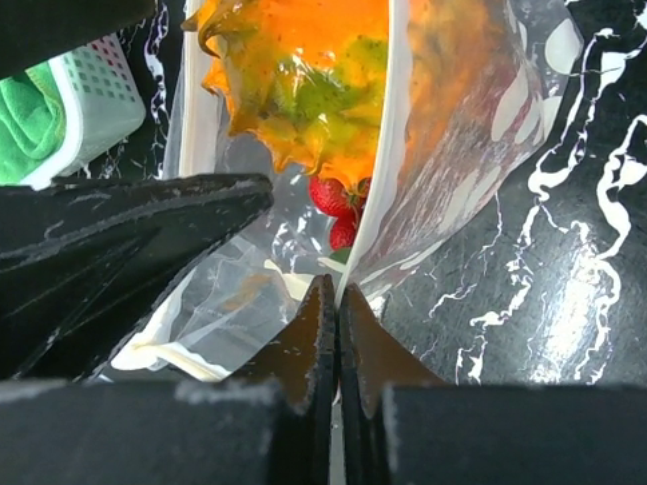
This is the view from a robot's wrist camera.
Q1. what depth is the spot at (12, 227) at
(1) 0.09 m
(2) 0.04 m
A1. 1

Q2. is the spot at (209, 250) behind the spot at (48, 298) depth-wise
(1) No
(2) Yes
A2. 2

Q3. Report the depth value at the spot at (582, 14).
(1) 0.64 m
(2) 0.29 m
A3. 2

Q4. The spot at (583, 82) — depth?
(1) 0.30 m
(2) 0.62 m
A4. 1

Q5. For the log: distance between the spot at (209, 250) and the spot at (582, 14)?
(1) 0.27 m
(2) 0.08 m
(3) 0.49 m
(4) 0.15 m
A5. 1

